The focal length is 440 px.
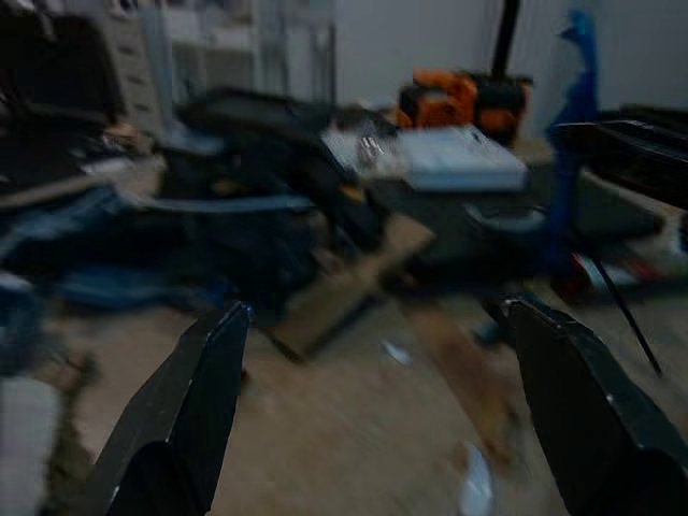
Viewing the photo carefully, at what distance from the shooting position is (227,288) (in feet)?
1.07

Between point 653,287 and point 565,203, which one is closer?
point 565,203

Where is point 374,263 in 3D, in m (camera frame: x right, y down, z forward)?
(0.018, 0.005, 0.335)

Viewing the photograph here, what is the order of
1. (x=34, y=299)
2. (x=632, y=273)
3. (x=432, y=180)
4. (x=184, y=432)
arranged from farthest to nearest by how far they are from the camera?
(x=432, y=180) → (x=632, y=273) → (x=34, y=299) → (x=184, y=432)

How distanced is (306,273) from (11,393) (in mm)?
207

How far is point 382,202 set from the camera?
40.5cm

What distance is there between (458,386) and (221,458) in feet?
0.72

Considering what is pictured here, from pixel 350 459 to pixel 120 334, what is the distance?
19.1cm

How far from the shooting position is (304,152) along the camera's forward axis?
0.36m

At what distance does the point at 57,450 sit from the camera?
223 mm

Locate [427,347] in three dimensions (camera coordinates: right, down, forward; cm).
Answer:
(5.4, 6.4, 30.9)

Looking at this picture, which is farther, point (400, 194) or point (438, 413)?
point (400, 194)

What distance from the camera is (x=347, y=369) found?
0.957 ft

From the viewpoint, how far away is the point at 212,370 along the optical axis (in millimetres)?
81

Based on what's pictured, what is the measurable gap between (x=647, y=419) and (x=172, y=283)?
1.035 feet

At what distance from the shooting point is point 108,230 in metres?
0.34

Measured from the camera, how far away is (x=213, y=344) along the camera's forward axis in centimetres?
8.3

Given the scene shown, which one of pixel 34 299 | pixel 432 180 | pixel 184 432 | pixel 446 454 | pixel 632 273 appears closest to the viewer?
pixel 184 432

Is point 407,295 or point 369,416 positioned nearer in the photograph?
point 369,416

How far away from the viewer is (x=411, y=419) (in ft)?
0.85

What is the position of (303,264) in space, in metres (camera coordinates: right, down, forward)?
(-0.032, 0.005, 0.299)

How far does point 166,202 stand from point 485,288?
0.25 meters

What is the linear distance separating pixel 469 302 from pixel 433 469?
0.15 metres
